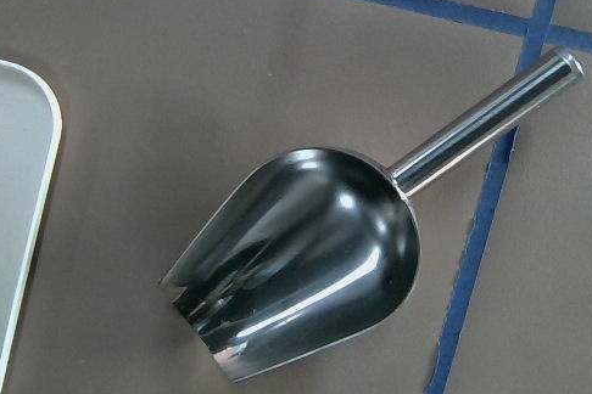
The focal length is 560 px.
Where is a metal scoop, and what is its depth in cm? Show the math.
Pixel: (303, 259)
Edge pixels: (200, 335), (570, 55)
Size in the image = sqrt((570 - 200)^2 + (335 - 55)^2) = 464 px
Real size: about 23.8 cm
Distance from the camera = focal length * real size / size in the image = 560 * 23.8 / 464 = 28.7 cm
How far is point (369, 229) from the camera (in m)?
0.281
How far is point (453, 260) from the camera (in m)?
0.310
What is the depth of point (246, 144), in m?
0.319
